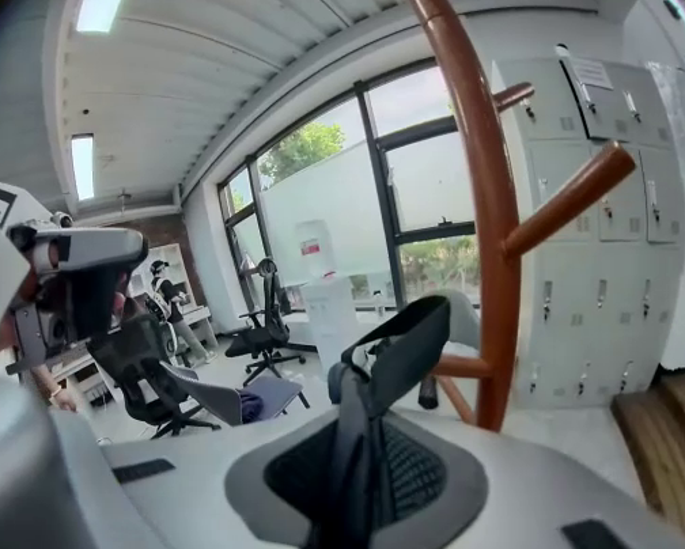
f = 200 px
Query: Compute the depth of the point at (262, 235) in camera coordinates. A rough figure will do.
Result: about 2.7 meters
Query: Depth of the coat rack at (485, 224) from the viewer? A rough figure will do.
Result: about 0.1 meters
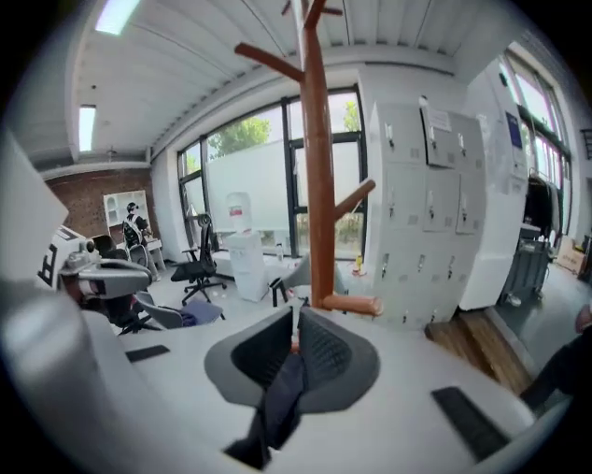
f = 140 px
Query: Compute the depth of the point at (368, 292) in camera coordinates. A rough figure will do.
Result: about 1.1 meters
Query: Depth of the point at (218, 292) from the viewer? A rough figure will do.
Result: about 2.0 meters
